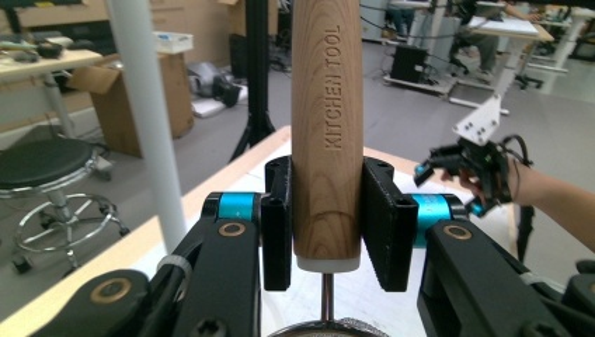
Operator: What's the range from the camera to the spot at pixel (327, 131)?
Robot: 3.7 in.
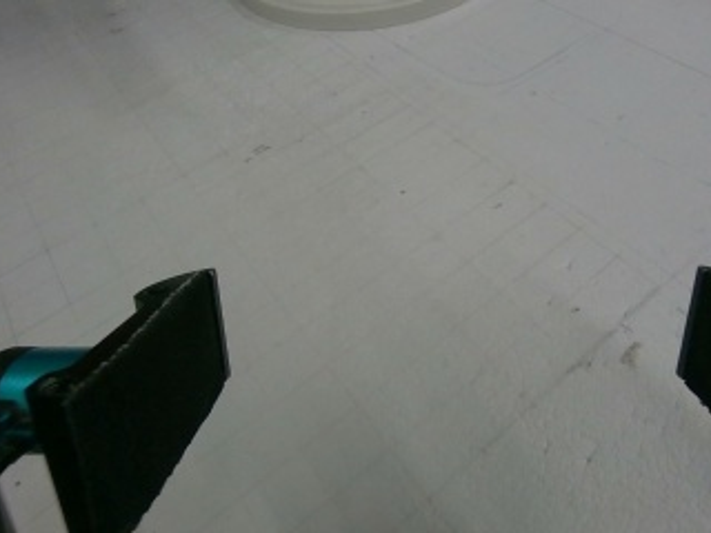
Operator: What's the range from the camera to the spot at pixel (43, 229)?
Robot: 9.9 in.
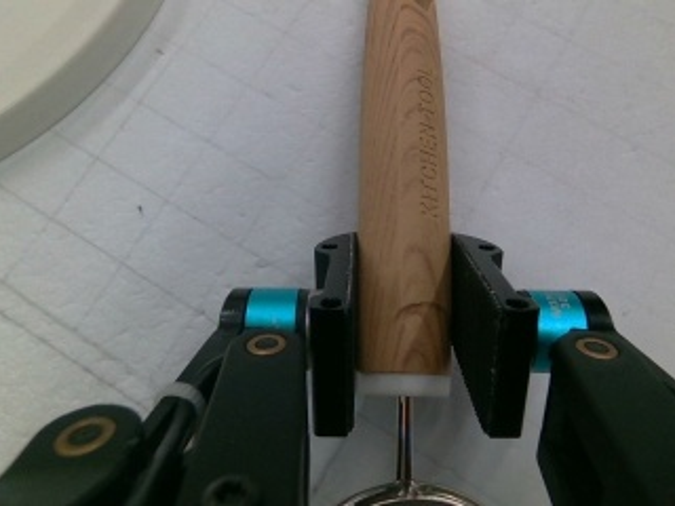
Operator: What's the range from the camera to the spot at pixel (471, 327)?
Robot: 2.9 in.
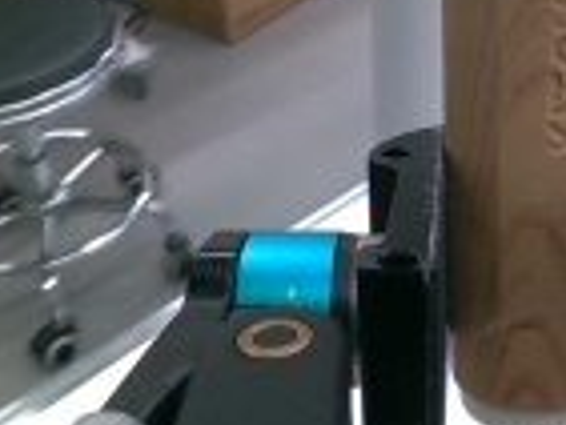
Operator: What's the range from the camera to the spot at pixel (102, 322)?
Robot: 56.5 in.
